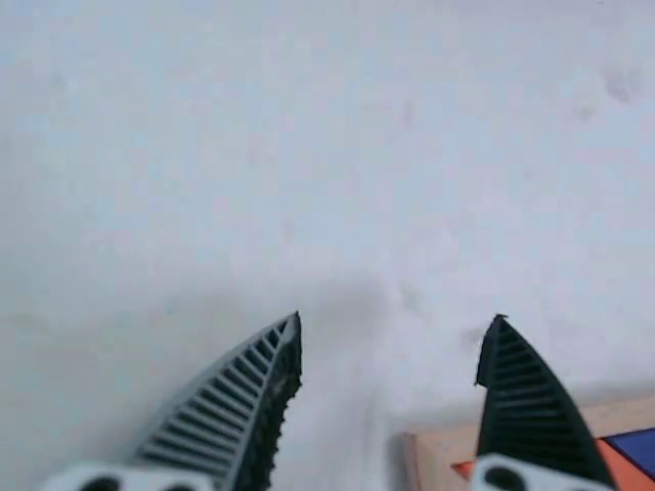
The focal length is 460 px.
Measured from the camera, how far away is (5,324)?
12.7 centimetres

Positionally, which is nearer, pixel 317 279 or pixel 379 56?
pixel 317 279

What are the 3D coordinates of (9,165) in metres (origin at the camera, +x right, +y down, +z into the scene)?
(-0.096, -0.024, 0.139)

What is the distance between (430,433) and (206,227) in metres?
0.092

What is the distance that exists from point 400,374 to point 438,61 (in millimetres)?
120

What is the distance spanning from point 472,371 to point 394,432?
32mm

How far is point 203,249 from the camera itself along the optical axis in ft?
0.472

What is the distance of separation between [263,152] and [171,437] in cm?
9.9

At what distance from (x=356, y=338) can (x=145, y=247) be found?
7.1 centimetres

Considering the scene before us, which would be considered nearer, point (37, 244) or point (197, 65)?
point (37, 244)

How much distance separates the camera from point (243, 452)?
0.082 m

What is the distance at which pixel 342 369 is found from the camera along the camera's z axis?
0.142 metres

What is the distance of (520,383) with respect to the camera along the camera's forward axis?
0.325ft

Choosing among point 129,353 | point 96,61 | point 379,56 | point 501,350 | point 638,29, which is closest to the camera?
point 501,350

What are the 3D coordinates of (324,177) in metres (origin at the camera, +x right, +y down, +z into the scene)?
(-0.001, -0.023, 0.159)

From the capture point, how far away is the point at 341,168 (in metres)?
0.161

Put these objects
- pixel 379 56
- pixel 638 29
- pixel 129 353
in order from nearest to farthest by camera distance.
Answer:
1. pixel 129 353
2. pixel 379 56
3. pixel 638 29

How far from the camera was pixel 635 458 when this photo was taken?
14.2cm

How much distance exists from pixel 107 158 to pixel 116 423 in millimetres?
79

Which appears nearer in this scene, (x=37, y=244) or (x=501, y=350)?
(x=501, y=350)

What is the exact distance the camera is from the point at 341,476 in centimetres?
13.3

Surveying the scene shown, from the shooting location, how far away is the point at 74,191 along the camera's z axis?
141 millimetres

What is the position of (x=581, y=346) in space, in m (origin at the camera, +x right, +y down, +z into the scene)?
(0.088, 0.035, 0.160)
